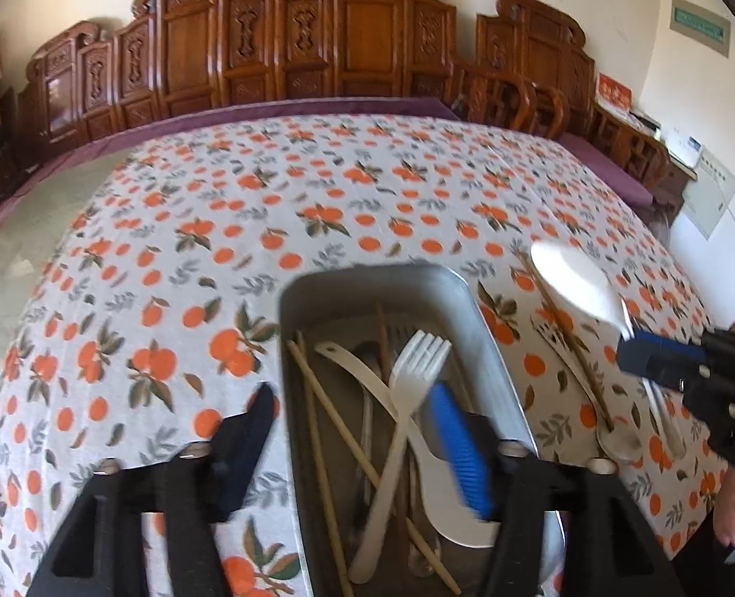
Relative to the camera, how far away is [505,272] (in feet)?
0.967

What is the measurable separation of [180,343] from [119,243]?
18.9 cm

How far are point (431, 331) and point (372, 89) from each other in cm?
116.0

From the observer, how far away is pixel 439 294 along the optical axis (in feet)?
0.738

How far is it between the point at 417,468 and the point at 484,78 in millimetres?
1080

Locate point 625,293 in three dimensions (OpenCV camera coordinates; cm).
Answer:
(31.9, -0.9, 29.9)

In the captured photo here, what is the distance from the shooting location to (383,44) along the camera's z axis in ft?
3.066

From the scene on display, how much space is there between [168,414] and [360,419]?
0.133 m

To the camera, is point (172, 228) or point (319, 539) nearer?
point (319, 539)

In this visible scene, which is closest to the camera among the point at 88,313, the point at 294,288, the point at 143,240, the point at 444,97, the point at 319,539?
the point at 319,539

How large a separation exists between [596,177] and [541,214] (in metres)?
0.357

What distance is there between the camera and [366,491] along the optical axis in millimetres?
162

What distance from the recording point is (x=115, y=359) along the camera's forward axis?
0.197m

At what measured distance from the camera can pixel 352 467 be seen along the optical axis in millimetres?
171

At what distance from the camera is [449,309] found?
0.225 meters

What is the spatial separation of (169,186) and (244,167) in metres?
0.113

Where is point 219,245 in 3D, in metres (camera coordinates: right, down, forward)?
(-0.146, -0.053, 0.288)

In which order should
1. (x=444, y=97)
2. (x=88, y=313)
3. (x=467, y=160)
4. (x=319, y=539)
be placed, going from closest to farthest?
1. (x=319, y=539)
2. (x=88, y=313)
3. (x=467, y=160)
4. (x=444, y=97)

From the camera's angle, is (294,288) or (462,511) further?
(294,288)

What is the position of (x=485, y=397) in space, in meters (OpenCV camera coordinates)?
(0.075, 0.061, 0.184)

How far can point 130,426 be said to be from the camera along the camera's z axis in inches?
6.53

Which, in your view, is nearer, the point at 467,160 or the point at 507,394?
the point at 507,394

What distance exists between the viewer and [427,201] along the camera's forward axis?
36.4 cm
